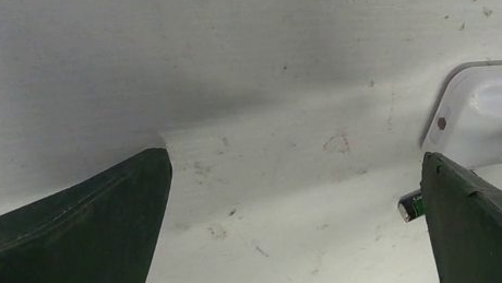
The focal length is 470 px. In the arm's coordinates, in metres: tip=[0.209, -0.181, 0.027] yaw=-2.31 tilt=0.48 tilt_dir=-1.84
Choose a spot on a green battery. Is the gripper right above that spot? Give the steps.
Green battery: at (410, 202)
Spot straight below the gripper: (271, 120)
Offset right in the image ≈ 0.065 m
Offset up in the image ≈ -0.073 m
Image right, in the arm's axes = (cos(yaw), sin(yaw)) = (cos(-2.31), sin(-2.31)) = (-0.674, -0.739)
Image up, in the arm's axes = (-sin(yaw), cos(yaw)) = (0.739, -0.674)
Move = offset right * image right + offset up * image up = 0.065 * (-0.674, -0.739) + (-0.073) * (0.739, -0.674) = (-0.098, 0.001) m
Target = tip + move = (0.209, -0.181) + (-0.098, 0.001) = (0.111, -0.180) m
Distance to move = sqrt((-0.098)^2 + 0.001^2) = 0.098 m
Lined up (within 0.02 m)? 0.098 >= 0.02, so no
